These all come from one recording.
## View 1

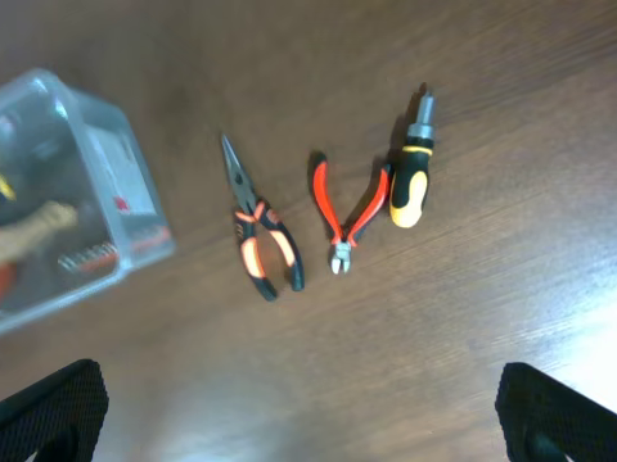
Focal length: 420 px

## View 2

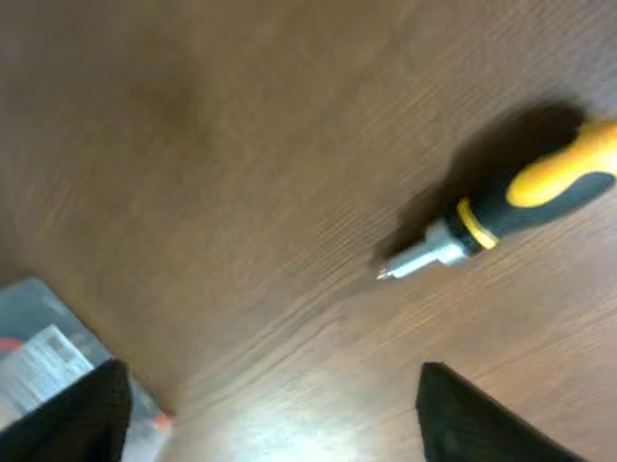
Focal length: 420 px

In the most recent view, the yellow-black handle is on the right.
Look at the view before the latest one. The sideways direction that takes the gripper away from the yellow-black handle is left.
